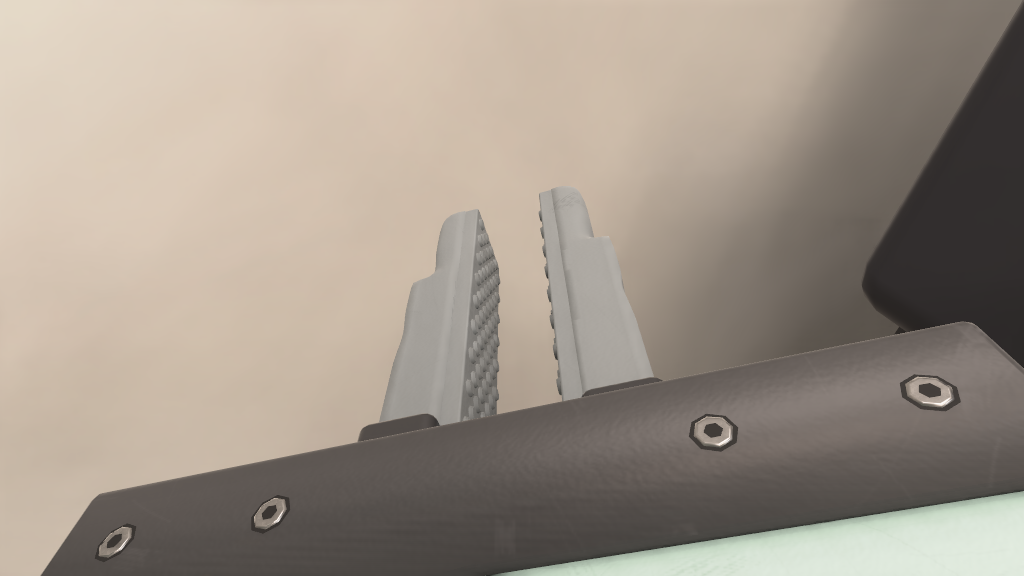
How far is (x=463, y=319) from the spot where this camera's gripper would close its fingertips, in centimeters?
4.9

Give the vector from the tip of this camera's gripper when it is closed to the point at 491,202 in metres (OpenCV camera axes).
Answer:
(-0.014, -0.036, 0.187)

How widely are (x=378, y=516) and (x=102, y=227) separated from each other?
29.5 cm

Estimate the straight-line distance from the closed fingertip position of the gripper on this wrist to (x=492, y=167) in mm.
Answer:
184

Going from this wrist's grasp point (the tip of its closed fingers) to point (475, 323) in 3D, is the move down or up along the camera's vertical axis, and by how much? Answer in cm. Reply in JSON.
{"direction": "down", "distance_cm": 2.2}

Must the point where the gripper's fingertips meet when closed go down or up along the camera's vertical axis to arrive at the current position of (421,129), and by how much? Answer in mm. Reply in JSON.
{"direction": "up", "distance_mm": 70}

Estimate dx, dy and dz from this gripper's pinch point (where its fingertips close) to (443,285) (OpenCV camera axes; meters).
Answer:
(-0.016, 0.015, -0.033)

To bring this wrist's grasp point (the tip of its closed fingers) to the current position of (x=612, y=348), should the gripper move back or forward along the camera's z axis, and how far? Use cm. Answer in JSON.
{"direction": "back", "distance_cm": 6.2}

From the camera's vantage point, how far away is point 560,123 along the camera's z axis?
325 mm

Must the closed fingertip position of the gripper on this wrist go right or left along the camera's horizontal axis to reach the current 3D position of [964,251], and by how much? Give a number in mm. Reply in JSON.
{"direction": "right", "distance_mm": 91}

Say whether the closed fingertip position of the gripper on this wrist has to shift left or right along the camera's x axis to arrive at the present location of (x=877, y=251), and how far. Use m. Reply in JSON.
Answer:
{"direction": "right", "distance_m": 0.085}

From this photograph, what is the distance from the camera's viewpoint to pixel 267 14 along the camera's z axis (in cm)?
25.3

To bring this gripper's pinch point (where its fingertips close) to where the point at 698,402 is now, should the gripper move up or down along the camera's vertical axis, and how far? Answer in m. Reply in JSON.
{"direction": "down", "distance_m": 0.028}

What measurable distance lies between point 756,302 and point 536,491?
0.45 m

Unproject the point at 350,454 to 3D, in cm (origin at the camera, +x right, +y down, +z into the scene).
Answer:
(-2.0, 2.0, 6.9)

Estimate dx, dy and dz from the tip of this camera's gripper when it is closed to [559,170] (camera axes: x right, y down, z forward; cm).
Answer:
(2.7, -5.6, 19.0)

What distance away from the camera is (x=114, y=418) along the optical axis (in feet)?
1.12

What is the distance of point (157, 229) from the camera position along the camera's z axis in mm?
289

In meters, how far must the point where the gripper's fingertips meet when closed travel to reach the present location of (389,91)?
0.17

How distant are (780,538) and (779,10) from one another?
1.184ft
